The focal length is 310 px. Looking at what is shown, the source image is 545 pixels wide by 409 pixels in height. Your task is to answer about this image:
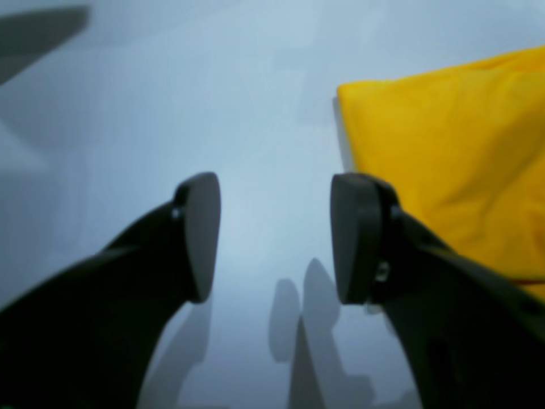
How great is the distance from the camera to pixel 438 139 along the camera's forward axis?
7.64 inches

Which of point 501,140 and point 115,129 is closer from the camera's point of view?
point 501,140

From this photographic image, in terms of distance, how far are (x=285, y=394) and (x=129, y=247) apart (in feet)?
0.533

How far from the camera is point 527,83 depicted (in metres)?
0.191

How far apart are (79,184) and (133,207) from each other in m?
0.056

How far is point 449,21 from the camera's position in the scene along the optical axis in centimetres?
23.5

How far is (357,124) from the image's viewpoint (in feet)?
0.693

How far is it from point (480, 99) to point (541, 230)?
8.8 cm

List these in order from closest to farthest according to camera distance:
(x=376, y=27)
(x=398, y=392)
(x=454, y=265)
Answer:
1. (x=454, y=265)
2. (x=398, y=392)
3. (x=376, y=27)

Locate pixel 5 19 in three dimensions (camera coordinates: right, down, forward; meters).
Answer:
(-0.292, -0.202, 0.342)

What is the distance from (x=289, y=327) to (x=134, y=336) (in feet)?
0.468

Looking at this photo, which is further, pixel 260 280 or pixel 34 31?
pixel 34 31

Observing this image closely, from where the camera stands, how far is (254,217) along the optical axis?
22.5 centimetres

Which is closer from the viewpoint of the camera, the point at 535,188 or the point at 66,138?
the point at 535,188

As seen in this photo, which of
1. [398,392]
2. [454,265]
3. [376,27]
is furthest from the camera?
[376,27]

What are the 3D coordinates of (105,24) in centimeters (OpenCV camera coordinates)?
(-16.5, -17.8, 31.0)

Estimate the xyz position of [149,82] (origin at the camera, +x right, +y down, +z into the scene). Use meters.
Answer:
(-0.110, -0.109, 0.280)

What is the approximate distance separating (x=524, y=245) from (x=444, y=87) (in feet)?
0.363

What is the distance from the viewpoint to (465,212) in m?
0.181

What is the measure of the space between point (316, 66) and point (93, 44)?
0.729ft

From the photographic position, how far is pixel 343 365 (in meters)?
0.186

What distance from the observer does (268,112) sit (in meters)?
0.246

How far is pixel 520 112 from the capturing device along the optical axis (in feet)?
0.607
